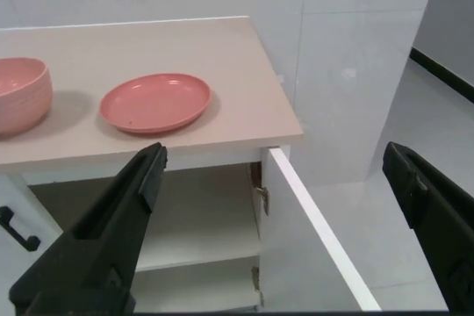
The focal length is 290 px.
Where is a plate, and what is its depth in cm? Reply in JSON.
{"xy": [156, 100], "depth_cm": 48.2}
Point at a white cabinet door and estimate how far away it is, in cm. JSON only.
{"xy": [314, 237], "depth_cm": 32.9}
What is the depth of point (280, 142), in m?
0.407
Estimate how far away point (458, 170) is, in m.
1.371
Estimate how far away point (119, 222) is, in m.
0.086
